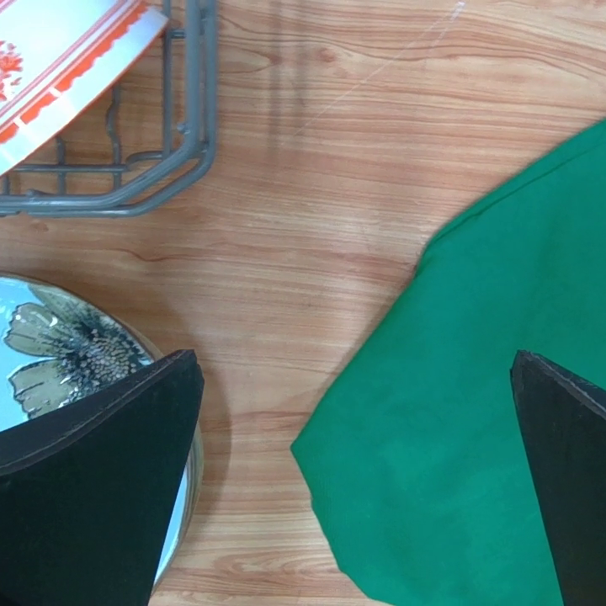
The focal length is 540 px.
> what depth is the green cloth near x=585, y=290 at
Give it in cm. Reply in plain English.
The estimated depth of the green cloth from the camera is 29.6 centimeters.
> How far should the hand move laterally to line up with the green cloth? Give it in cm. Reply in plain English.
Measured sideways from the fingers, the position of the green cloth is 12.4 centimeters to the right.
